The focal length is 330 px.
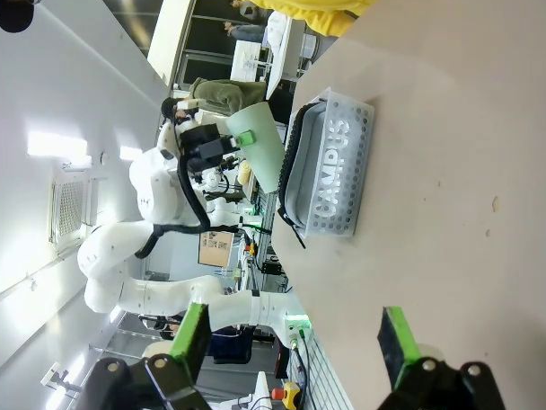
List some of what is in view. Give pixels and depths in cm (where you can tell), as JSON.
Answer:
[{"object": "basket", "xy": [338, 183], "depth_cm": 45.1}, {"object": "cup", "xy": [261, 149]}]

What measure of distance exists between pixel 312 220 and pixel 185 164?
0.27m

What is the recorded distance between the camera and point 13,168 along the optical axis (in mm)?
2493

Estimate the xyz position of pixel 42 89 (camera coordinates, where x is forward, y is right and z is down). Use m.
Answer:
(2.786, -2.493, -1.278)

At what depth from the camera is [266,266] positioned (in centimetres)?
225.9

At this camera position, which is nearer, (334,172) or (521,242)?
(521,242)

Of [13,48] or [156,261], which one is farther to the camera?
[156,261]

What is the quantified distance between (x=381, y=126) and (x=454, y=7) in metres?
0.23

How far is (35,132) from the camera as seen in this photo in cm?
277.8

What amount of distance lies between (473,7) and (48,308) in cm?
406.2

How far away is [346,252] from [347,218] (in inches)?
4.21

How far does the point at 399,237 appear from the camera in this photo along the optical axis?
0.39 m

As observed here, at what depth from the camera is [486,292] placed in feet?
0.71

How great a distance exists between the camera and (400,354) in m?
0.10

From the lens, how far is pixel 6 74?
2179mm

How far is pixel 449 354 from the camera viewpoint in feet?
0.83

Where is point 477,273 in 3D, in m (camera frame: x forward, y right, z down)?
(0.233, 0.171, 0.056)
